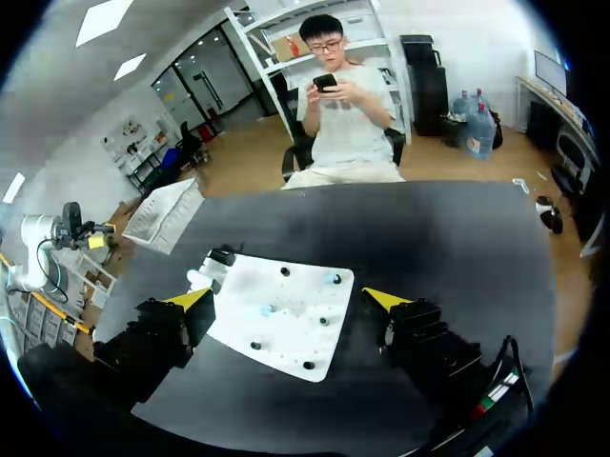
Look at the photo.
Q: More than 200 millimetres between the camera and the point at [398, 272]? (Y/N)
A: Y
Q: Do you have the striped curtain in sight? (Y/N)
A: N
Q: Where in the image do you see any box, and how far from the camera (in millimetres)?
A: [168, 214], 466 millimetres
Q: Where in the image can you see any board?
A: [286, 334]
